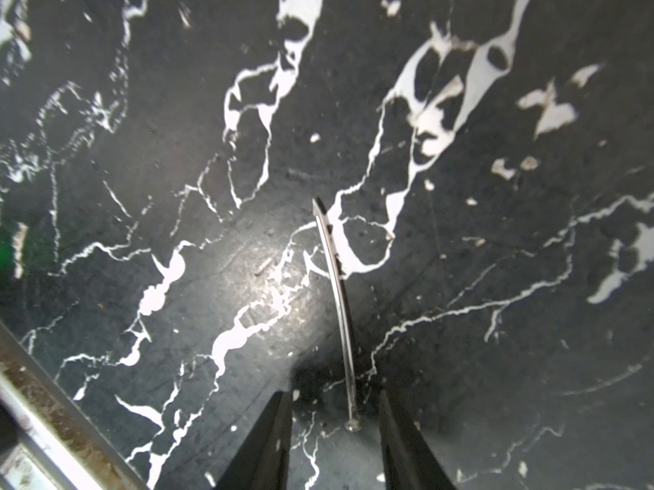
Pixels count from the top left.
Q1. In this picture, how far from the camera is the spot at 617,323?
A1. 8.1 cm

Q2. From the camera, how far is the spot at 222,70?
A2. 9.5 cm

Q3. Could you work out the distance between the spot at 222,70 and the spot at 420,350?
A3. 11.1 cm

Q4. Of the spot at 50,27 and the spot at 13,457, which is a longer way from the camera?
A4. the spot at 13,457

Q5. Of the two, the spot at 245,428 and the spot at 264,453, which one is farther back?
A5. the spot at 245,428

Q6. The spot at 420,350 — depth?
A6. 9.3 cm

